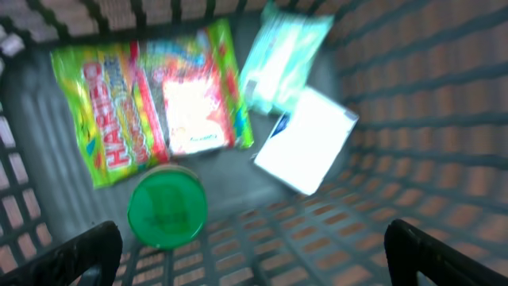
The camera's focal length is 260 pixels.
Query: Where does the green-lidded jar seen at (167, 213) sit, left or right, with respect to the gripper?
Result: left
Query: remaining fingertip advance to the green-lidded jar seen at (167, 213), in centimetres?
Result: 9.7
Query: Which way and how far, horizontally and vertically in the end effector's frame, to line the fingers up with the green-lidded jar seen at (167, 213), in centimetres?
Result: left by 7.3, then down by 7.6
